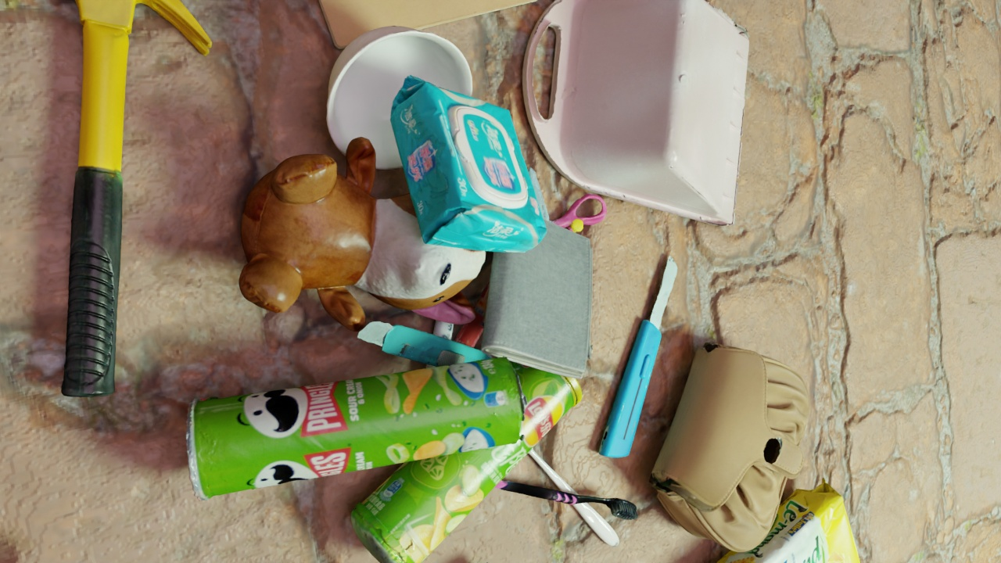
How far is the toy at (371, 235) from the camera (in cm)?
54.5
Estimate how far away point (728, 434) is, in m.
0.697
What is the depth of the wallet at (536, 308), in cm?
61.6
